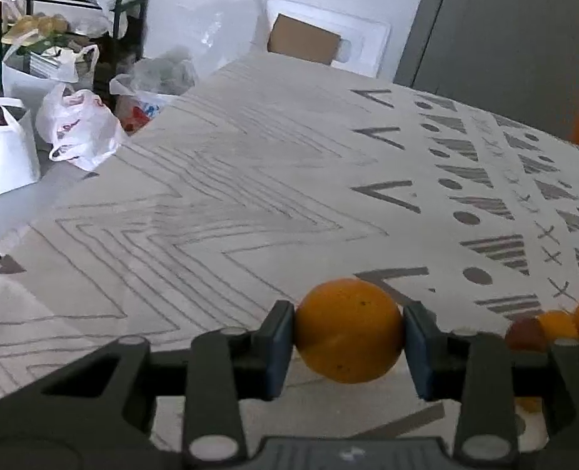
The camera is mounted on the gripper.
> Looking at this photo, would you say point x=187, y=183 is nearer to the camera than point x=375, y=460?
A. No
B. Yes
A.
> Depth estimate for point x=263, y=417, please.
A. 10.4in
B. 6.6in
B.
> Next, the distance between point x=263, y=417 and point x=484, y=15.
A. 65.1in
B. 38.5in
A.
